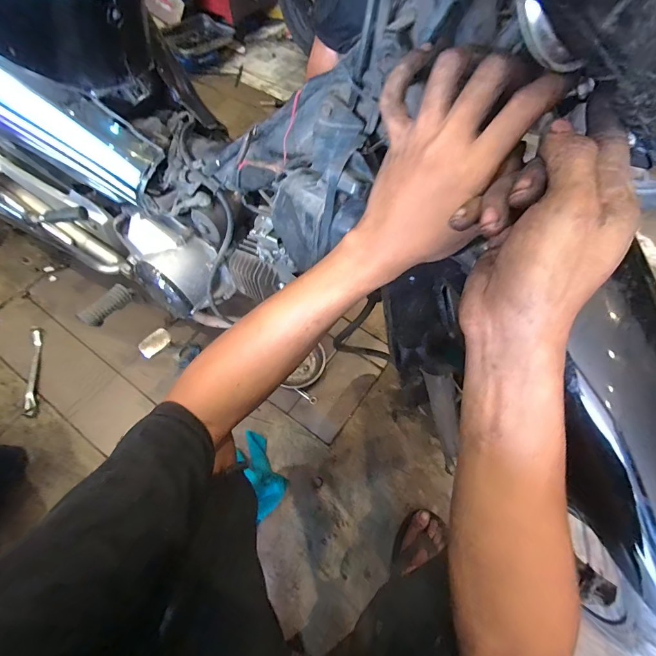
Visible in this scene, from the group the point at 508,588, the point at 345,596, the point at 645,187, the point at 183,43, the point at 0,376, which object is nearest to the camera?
the point at 508,588

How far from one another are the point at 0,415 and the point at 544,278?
1.13 meters

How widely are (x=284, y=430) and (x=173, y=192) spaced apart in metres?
0.56

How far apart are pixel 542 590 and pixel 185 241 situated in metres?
0.61

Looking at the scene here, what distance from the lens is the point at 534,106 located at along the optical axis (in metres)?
0.19

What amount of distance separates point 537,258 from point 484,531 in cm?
17.9

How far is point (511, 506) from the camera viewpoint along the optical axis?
0.22 metres

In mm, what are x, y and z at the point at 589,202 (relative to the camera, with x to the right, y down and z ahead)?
(120, -58, 168)

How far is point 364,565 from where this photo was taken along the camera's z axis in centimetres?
72.5

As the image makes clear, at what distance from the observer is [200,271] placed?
25.03 inches

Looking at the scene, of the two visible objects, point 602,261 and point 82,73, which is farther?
point 82,73

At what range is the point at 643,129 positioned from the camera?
0.625 feet

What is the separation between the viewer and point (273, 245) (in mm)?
460

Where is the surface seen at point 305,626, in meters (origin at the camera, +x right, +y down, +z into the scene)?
(-0.041, 0.549, 0.673)

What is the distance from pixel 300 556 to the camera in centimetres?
72.8

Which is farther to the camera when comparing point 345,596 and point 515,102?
point 345,596

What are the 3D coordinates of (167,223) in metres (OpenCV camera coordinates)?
(-0.269, -0.175, 0.612)

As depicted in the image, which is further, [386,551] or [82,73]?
[386,551]

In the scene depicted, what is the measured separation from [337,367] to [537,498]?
70.7cm

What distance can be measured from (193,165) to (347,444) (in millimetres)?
628

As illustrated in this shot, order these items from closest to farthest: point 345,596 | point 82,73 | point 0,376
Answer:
point 82,73
point 345,596
point 0,376

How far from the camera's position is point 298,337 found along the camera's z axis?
30.3 cm

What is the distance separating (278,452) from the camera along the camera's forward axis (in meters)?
0.83
